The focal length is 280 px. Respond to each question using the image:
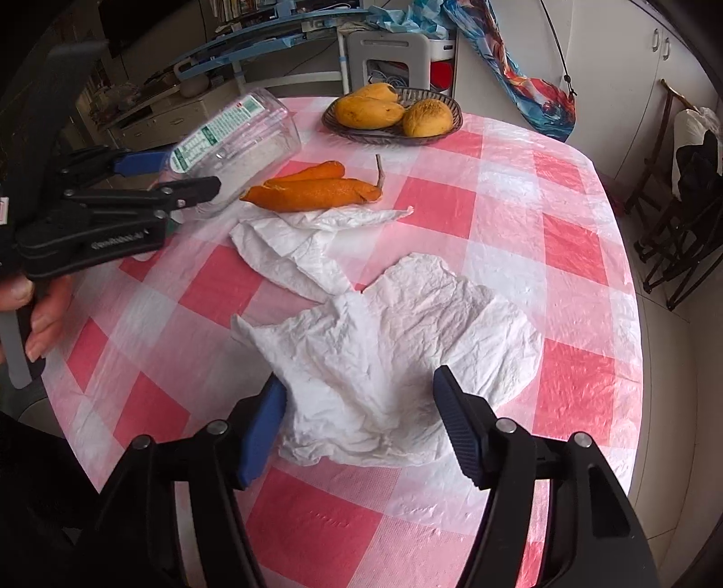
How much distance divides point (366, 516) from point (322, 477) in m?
0.027

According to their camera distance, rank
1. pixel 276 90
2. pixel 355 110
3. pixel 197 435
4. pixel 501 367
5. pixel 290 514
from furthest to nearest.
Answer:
pixel 276 90, pixel 355 110, pixel 501 367, pixel 290 514, pixel 197 435

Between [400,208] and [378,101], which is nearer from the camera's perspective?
[400,208]

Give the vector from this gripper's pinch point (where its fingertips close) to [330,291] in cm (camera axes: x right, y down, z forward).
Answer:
(-1.8, -4.3, 2.6)

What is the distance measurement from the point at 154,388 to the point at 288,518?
0.112 metres

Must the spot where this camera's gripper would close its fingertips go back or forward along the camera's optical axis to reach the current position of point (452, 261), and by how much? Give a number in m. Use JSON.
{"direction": "forward", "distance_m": 0.031}

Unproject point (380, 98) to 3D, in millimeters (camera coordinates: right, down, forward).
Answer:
(21, -223, 241)

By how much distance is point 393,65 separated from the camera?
750 mm

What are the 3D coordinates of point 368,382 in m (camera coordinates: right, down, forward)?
(0.003, 0.034, 0.116)

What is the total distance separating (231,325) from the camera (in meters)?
0.151

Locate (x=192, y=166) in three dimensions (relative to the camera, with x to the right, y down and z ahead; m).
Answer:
(-0.113, -0.092, 0.145)

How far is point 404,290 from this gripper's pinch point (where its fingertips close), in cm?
5.3

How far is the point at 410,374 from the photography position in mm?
124

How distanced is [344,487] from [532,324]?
12.9 centimetres

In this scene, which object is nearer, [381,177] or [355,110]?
[381,177]

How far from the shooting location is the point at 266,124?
0.498 feet

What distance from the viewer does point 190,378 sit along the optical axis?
0.444ft

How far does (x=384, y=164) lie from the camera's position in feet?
0.705

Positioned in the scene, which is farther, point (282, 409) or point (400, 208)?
point (400, 208)

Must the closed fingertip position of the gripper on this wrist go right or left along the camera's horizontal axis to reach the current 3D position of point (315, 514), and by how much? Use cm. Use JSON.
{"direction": "left", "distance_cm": 2.2}

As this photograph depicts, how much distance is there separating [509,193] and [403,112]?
137mm

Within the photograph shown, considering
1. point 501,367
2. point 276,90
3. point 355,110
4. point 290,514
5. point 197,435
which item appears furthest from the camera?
point 276,90

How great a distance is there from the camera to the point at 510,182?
195mm

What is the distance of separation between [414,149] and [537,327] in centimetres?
18.7

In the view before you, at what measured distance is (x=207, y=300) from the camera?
16.1 cm

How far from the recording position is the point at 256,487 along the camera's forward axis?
0.105m

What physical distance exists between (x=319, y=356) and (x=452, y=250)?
0.345 ft
